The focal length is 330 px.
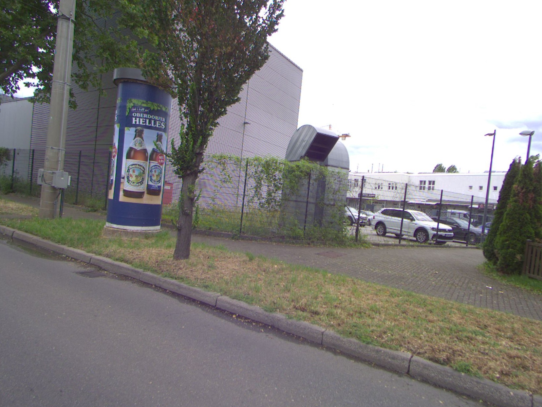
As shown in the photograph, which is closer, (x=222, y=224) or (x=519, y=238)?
(x=519, y=238)

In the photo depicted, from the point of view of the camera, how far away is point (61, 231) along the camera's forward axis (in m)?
8.56

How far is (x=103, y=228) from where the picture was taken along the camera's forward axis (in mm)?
9427

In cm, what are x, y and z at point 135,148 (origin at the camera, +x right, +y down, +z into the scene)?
(-344, -133, 872)

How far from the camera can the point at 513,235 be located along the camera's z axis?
9.21 m

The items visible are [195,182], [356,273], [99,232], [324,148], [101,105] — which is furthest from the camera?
[101,105]

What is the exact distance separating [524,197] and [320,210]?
20.4 ft

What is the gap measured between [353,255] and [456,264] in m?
3.78

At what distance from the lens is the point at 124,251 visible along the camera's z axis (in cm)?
719

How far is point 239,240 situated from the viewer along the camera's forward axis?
11398 millimetres

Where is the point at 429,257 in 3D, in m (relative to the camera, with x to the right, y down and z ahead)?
(5.83, 1.90, 11.95)

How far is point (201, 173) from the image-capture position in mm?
6649

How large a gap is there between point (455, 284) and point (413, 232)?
987cm

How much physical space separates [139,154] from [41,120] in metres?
21.9

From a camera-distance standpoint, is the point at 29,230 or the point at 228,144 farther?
the point at 228,144

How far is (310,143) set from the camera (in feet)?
40.8

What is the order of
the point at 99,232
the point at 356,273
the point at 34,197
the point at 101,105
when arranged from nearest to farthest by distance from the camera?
the point at 356,273, the point at 99,232, the point at 34,197, the point at 101,105

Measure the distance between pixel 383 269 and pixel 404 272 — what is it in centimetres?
54

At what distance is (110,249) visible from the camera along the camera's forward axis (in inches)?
288

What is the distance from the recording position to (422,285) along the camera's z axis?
7.33 m

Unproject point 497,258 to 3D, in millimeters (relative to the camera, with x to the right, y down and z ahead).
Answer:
(7140, 1665, 10204)

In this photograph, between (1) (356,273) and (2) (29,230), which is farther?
(2) (29,230)

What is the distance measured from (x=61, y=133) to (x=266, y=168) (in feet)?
21.3
